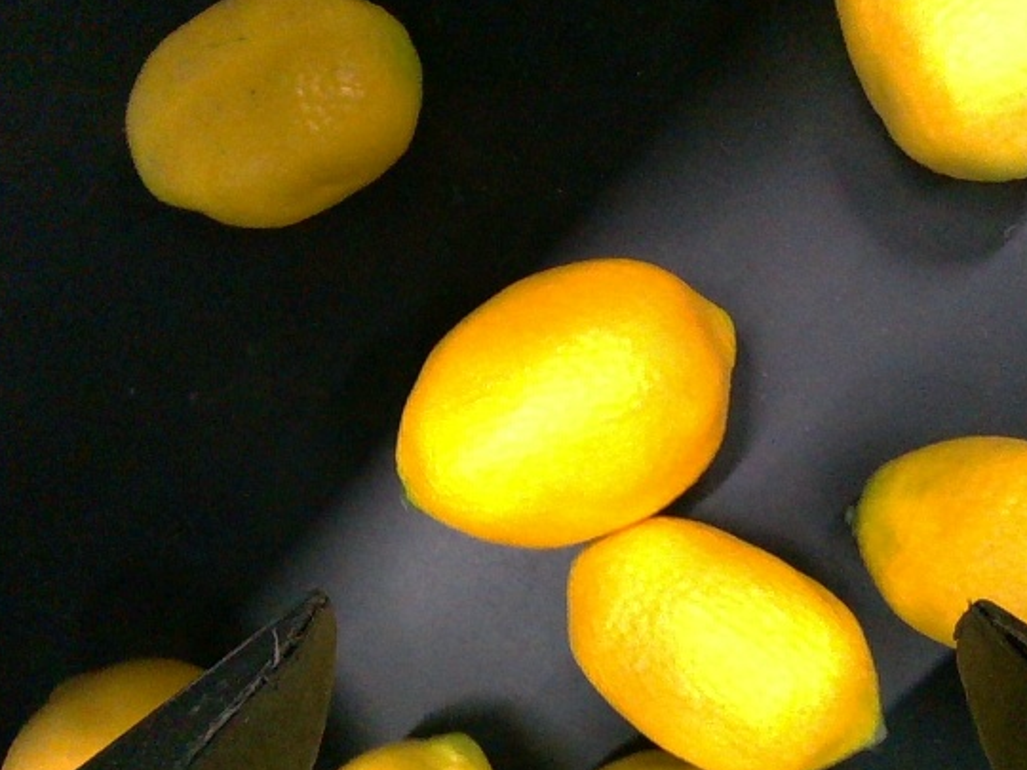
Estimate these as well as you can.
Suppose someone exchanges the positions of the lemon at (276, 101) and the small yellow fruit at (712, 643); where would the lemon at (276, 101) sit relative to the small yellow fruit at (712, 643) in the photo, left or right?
right
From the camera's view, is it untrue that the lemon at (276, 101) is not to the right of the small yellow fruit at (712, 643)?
no
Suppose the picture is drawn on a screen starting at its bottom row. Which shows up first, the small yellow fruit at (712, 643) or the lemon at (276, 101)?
the small yellow fruit
